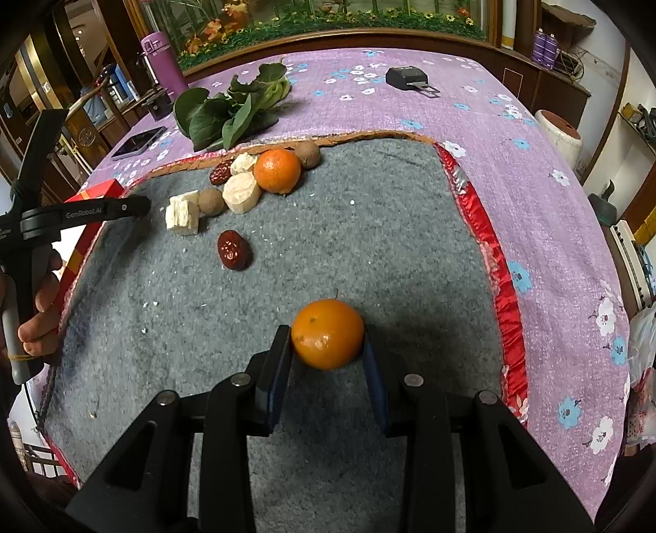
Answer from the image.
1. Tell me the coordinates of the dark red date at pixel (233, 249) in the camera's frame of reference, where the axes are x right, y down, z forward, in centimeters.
-5.7, -1.3, 14.8
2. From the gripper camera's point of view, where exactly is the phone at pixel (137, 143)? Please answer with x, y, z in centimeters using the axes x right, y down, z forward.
-36.5, -24.8, 34.3
